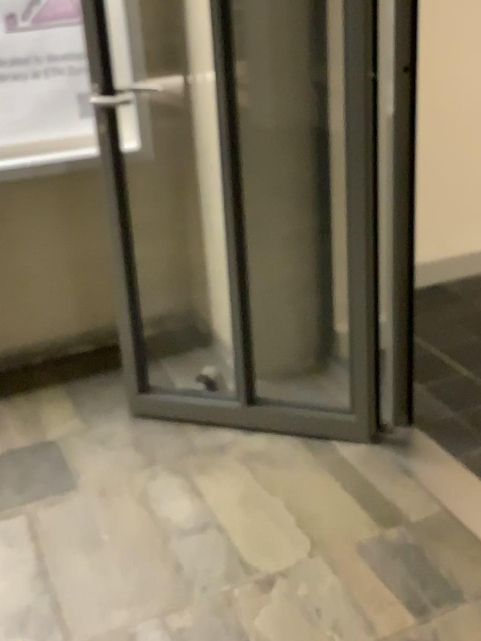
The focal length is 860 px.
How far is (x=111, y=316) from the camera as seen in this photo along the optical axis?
3266 millimetres

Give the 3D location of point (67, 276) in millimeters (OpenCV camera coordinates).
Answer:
(-642, -164, 3232)

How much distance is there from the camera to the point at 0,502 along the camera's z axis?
98.3 inches

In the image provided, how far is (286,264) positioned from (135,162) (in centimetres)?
74

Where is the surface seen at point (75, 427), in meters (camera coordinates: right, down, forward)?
(-0.53, 0.34, 2.85)

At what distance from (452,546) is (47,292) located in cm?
176

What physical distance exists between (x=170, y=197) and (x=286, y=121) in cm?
78

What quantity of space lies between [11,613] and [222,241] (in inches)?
44.1

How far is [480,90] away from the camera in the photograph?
3.52 meters

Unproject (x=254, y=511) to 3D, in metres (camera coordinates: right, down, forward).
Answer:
(0.04, 0.51, 2.37)

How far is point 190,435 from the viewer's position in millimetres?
2747

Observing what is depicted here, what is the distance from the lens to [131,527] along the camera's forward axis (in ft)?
7.71

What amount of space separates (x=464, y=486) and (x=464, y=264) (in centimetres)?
164

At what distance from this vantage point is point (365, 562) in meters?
2.14

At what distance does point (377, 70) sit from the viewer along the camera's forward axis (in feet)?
7.16

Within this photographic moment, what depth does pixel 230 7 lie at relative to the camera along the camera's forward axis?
2.53m

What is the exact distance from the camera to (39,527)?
238cm

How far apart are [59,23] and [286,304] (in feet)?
4.01
